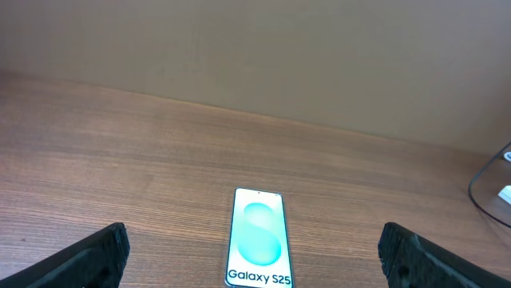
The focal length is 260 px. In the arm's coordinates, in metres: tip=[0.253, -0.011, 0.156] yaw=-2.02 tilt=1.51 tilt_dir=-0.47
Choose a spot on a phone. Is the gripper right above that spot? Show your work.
Phone: at (259, 238)
Spot straight below the gripper: below the image
Gap right in the image ≈ 0.041 m
Gap up in the image ≈ 0.141 m
Image right, in the arm's axes = (cos(yaw), sin(yaw)) = (cos(-2.02), sin(-2.02)) = (-0.434, -0.901)
Image up, in the arm's axes = (-sin(yaw), cos(yaw)) = (0.901, -0.434)
Move = gap right × image right + gap up × image up = 0.041 × (-0.434, -0.901) + 0.141 × (0.901, -0.434) = (0.109, -0.098) m
New position = tip + move = (0.253, -0.011) + (0.109, -0.098) = (0.362, -0.109) m
Distance to move = √(0.109² + (-0.098)²) = 0.147 m
Lined up (within 0.02 m)? 0.147 ≥ 0.02, so no
